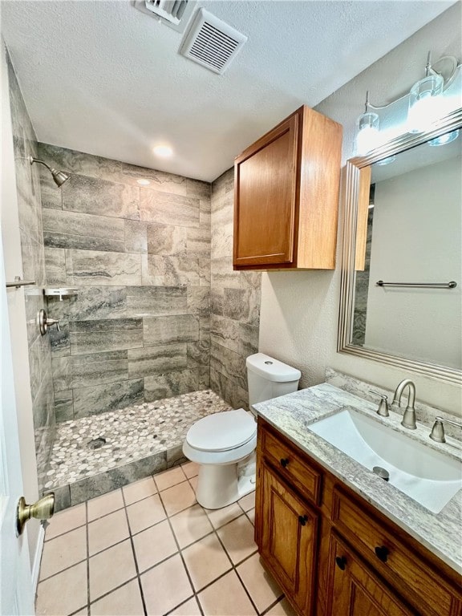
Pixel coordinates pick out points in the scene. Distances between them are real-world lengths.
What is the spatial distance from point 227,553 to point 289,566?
17.9 inches

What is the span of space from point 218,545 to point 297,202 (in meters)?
1.83

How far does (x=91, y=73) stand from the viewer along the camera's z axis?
1241 millimetres

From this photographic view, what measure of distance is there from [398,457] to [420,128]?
1291 mm

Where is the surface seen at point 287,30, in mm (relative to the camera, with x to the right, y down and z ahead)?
(230, -1127, 1018)

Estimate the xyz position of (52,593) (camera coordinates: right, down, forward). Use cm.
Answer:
(-80, 129, 112)

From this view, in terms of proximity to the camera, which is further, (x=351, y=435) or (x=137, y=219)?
(x=137, y=219)

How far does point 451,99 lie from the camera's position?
36.2 inches

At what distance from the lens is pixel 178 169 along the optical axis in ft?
7.52

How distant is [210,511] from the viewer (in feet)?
5.05

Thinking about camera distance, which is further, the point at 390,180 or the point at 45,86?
the point at 45,86

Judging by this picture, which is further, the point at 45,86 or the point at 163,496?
the point at 163,496

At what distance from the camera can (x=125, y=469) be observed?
1701 millimetres

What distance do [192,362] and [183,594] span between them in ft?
5.69

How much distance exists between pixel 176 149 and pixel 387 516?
232 centimetres

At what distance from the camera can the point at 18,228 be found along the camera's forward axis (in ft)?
3.89

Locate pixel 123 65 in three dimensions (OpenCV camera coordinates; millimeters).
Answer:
(-511, -1158, 1194)

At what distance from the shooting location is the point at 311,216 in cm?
123

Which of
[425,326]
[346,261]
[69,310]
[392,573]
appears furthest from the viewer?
[69,310]

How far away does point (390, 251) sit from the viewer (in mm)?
1128

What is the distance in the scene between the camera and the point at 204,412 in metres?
2.34

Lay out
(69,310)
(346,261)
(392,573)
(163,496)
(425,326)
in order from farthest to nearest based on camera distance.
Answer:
1. (69,310)
2. (163,496)
3. (346,261)
4. (425,326)
5. (392,573)

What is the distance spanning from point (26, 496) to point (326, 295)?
5.81 feet
